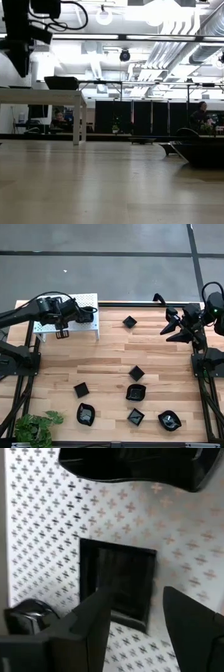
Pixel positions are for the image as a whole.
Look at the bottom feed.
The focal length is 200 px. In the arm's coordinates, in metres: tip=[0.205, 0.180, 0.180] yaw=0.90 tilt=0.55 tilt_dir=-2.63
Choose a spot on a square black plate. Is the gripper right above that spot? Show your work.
Square black plate: pixel (117, 582)
Where the gripper would land: (164, 580)
Offset right in the image ≈ -0.038 m
Offset up in the image ≈ -0.006 m
Image right, in the arm's axes = (cos(yaw), sin(yaw)) = (cos(0.90), sin(0.90)) = (0.622, 0.783)
Image up, in the arm's axes = (-sin(yaw), cos(yaw)) = (-0.783, 0.622)
Move = offset right * image right + offset up * image up = -0.038 * (0.622, 0.783) + (-0.006) * (-0.783, 0.622) = (-0.019, -0.033) m
Goal = tip + move = (0.205, 0.180) + (-0.019, -0.033) = (0.186, 0.147) m
Length of the move = sqrt((-0.019)^2 + (-0.033)^2) = 0.038 m
Lined up (within 0.02 m)? 0.038 >= 0.02, so no
